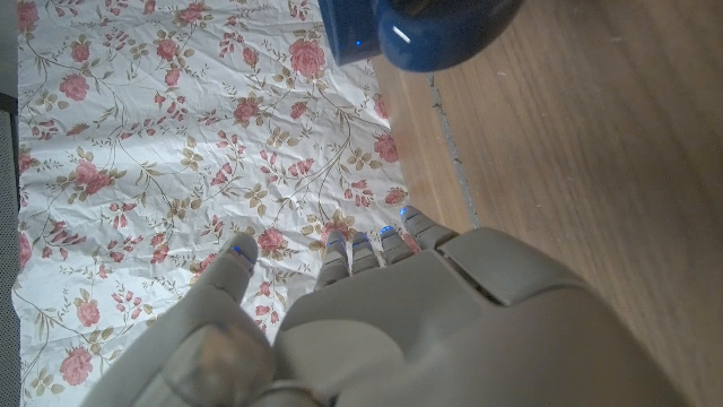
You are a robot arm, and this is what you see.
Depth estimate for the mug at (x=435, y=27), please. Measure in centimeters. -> Approximately 7.9cm.
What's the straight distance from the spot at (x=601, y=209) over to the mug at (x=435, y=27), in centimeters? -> Roughly 11.5cm.
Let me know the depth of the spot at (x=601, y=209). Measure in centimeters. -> 12.2cm.
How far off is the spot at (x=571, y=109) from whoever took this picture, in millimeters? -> Somewhere near 125mm.
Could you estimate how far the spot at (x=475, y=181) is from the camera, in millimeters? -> It's about 238mm away.
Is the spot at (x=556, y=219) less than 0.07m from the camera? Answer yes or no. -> no
